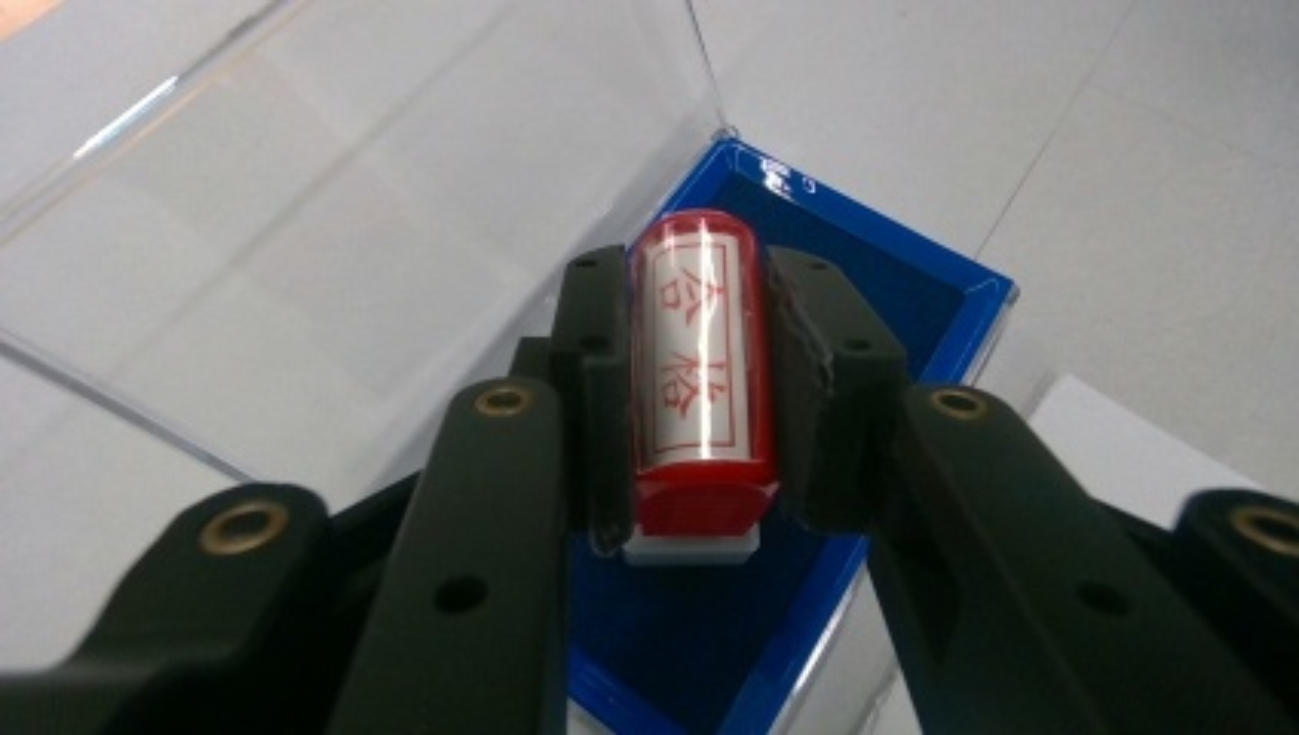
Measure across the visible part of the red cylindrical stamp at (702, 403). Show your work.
Physical size ≈ 5.3 cm
Edges: (694, 212), (709, 533)
Size in the image = √((709 - 694)² + (533 - 212)²) = 321 px
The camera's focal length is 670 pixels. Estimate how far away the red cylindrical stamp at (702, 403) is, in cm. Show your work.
Depth = focal length · physical size / size in the image = 670 · 5.3 / 321 = 11.1 cm
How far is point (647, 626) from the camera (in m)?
0.130
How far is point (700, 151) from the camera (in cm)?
17.6
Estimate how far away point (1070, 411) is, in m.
0.160
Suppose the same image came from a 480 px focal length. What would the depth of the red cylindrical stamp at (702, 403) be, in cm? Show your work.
Depth = focal length · physical size / size in the image = 480 · 5.3 / 321 = 7.9 cm
